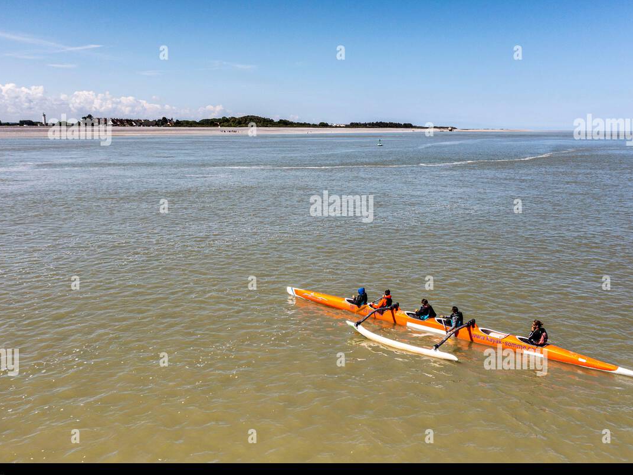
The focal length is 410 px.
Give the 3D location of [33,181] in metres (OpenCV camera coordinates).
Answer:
(-38.24, -7.63, 58.66)

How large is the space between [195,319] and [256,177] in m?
48.0

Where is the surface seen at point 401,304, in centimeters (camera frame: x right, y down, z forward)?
(436, 344, 2099)

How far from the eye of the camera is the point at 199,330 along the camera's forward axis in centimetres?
1868

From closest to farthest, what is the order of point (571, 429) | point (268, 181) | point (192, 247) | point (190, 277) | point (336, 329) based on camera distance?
point (571, 429) < point (336, 329) < point (190, 277) < point (192, 247) < point (268, 181)

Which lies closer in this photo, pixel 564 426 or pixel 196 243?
pixel 564 426

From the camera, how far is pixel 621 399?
533 inches

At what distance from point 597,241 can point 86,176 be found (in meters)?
66.8

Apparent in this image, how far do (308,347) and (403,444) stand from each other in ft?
20.7

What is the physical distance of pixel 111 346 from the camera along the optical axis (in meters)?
17.5

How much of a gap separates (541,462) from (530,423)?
160 cm

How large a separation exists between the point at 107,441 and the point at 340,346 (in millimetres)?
8844

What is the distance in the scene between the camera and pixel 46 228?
34.5m

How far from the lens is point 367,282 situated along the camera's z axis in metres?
23.7

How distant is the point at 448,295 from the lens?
21.6m

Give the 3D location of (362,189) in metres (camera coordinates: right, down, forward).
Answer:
(6.18, -6.37, 54.83)

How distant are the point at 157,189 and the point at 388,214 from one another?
31.0m

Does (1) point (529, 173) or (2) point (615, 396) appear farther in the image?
(1) point (529, 173)

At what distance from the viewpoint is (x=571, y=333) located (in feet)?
57.5

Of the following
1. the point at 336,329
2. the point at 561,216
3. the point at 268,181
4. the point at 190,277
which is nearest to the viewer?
the point at 336,329

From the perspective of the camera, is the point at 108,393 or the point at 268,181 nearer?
the point at 108,393

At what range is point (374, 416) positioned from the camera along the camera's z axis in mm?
13252

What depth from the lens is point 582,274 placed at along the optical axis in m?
23.7
